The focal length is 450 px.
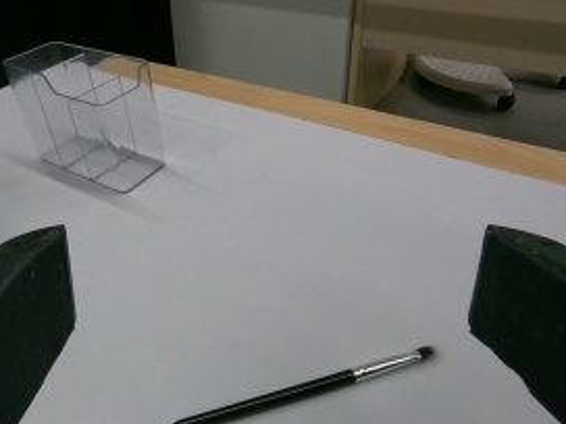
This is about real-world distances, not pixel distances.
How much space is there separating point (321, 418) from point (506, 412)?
94 millimetres

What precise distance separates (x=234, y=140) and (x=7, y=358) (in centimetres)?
40.7

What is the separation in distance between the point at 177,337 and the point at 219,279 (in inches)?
2.10

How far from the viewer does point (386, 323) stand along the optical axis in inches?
11.25

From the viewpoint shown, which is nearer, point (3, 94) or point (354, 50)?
point (3, 94)

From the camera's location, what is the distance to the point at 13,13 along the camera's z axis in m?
1.036

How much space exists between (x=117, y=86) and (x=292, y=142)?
0.174 metres

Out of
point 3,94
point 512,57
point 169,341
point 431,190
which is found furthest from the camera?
point 512,57

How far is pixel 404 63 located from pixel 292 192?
1790mm

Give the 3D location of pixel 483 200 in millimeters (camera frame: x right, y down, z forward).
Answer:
(159, -9, 383)

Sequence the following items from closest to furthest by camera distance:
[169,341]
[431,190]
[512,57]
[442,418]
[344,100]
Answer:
[442,418]
[169,341]
[431,190]
[512,57]
[344,100]

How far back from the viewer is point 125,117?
360 millimetres

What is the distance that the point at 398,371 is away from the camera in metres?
0.260

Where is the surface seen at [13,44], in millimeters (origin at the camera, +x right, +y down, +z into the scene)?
(-673, -420, 1058)

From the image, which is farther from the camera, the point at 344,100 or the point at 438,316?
the point at 344,100

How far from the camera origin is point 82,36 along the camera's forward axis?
1227mm

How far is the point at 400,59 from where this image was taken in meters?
1.917

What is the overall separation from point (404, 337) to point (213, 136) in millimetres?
283

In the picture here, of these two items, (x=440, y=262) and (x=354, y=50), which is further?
(x=354, y=50)

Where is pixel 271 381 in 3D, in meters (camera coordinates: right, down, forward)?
(-0.007, 0.095, 0.252)

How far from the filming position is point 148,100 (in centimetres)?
37.2

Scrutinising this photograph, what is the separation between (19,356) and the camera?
0.068 meters

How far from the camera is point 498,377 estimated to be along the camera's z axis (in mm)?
259
